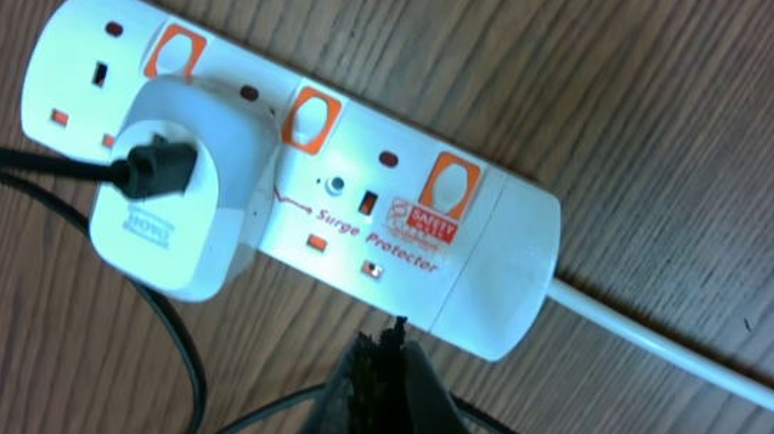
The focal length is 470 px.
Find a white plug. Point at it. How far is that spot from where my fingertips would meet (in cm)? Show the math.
Where the fingertips would meet: at (394, 363), depth ≈ 9.5 cm
White plug: at (178, 238), depth ≈ 14.0 cm
Ahead = object depth − fingertip depth = 14.0 − 9.5 = 4.5 cm
Right of the fingertips ≈ -6.5 cm
Down from the fingertips ≈ -2.1 cm
Distance = √(ahead² + right² + down²) = √(4.5² + (-6.5)² + (-2.1)²) = 8.2 cm
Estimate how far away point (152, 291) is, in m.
0.21
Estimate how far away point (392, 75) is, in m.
0.18
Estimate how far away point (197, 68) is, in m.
0.16
